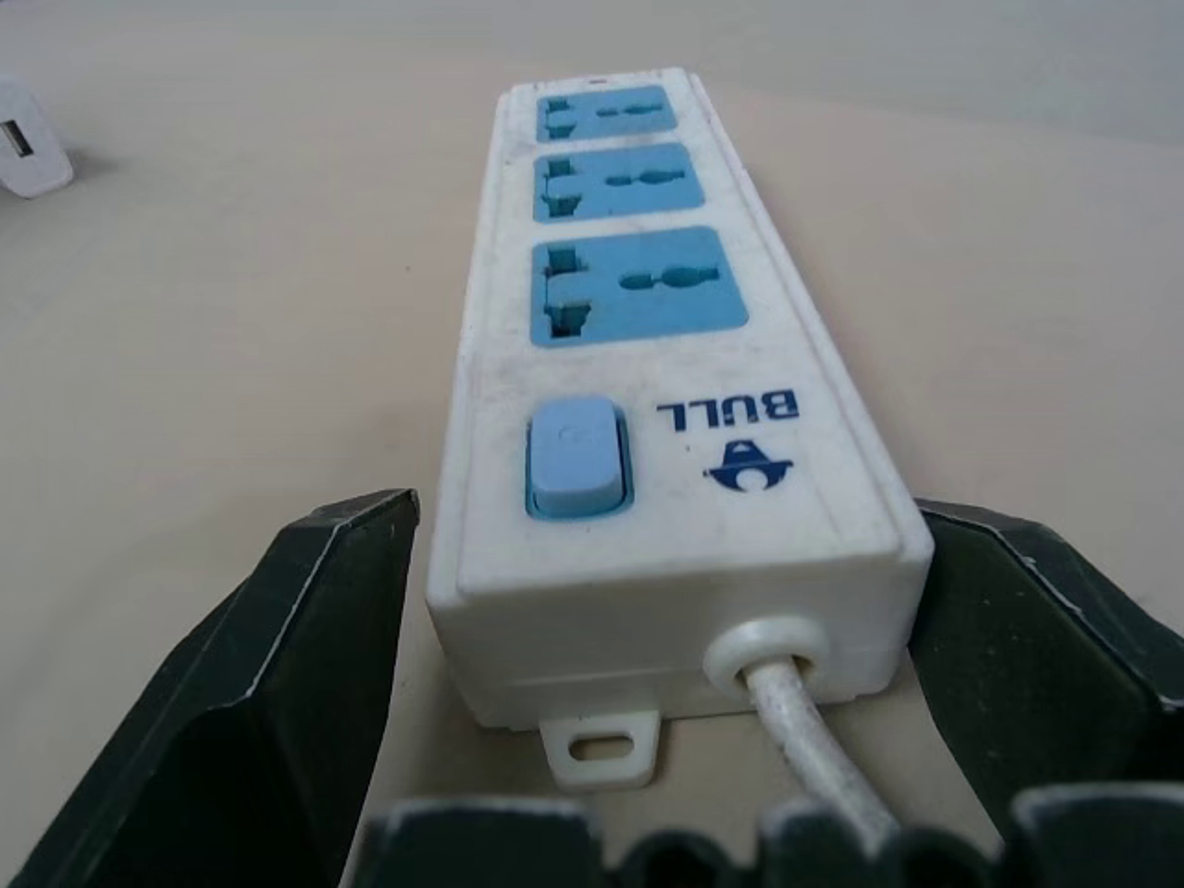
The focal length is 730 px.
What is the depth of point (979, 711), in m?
0.077
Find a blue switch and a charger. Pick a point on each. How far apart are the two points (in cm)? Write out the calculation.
Blue switch: pixel (578, 472), depth: about 8.3 cm
Charger: pixel (676, 513), depth: about 8.2 cm
Difference in the image plane: about 1.2 cm
Depth difference = 8.3 - 8.2 = 0.1 cm
Straight-line distance = sqrt(difference in the image plane^2 + depth difference^2) = sqrt(1.2^2 + 0.1^2) = 1.2 cm
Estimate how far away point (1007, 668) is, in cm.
7.2
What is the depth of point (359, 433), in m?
0.154
